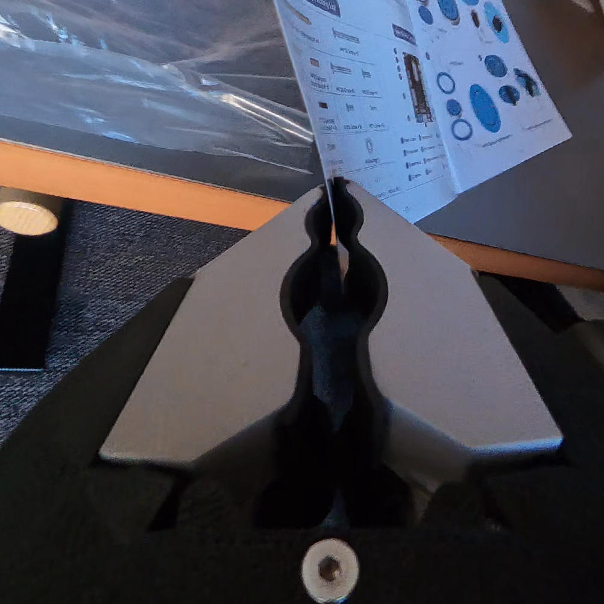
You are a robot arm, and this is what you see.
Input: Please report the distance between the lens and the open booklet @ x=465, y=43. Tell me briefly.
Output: Close to 38.0 cm.
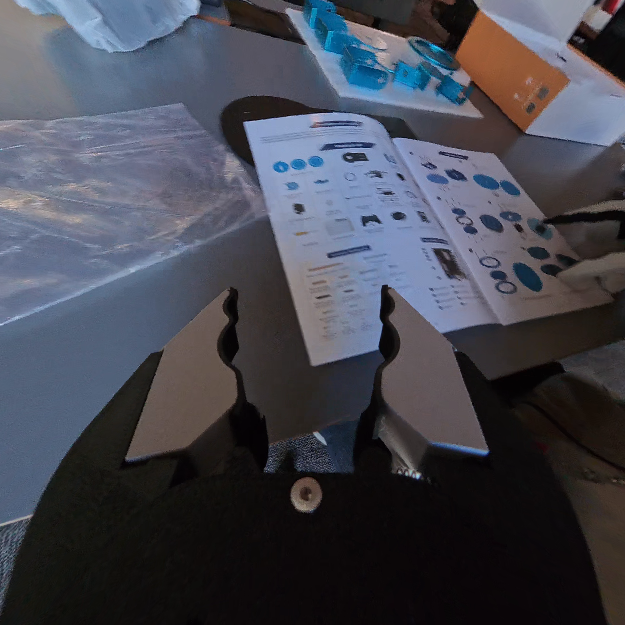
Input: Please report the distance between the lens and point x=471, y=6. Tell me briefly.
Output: Close to 208.9 cm.
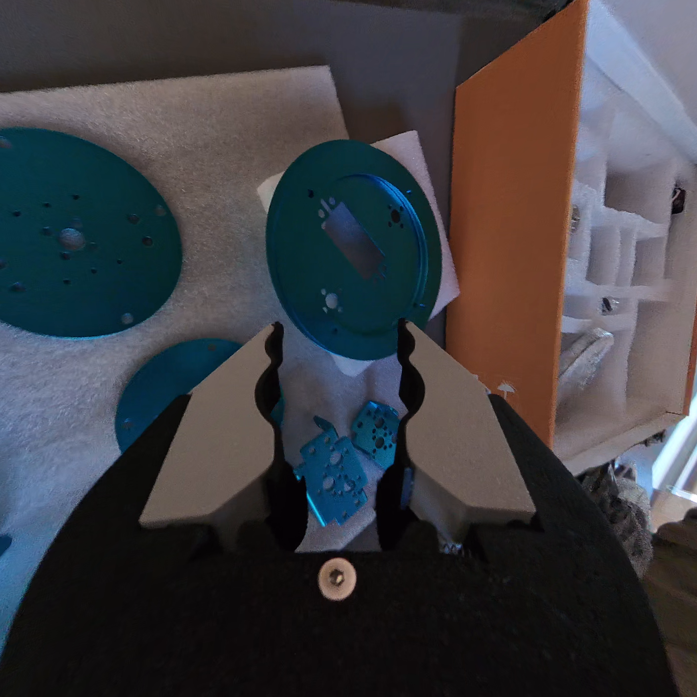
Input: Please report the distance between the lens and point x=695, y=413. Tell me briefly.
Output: Close to 239.3 cm.
